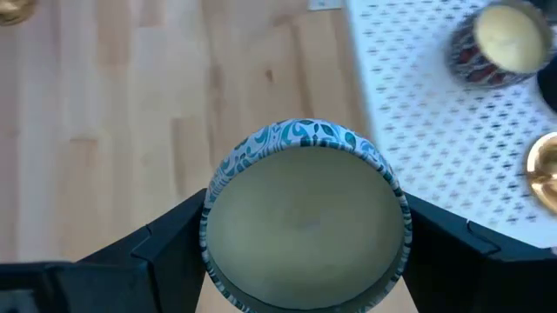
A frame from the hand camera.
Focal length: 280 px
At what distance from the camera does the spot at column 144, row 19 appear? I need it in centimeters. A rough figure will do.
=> ~35 cm
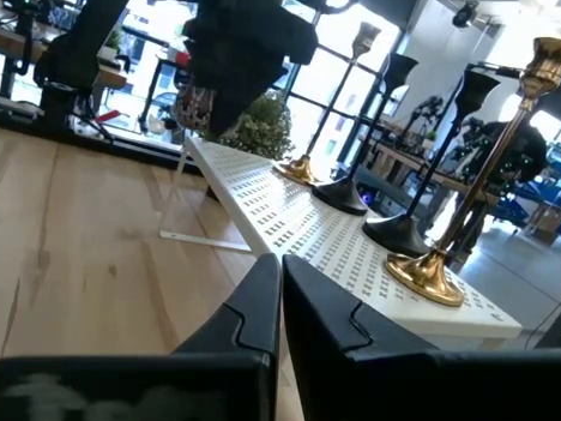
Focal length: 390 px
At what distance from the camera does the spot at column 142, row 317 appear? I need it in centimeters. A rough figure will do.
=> ~35 cm
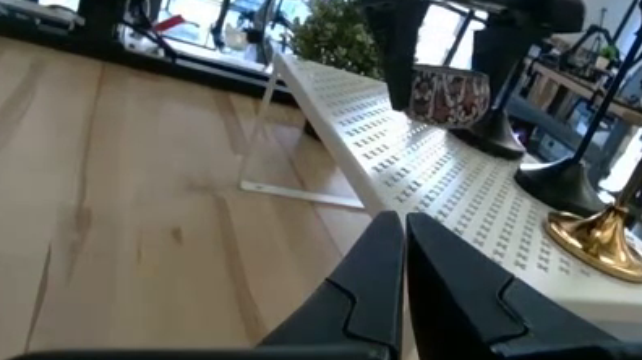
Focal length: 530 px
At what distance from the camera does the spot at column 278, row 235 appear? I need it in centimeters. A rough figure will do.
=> ~46 cm
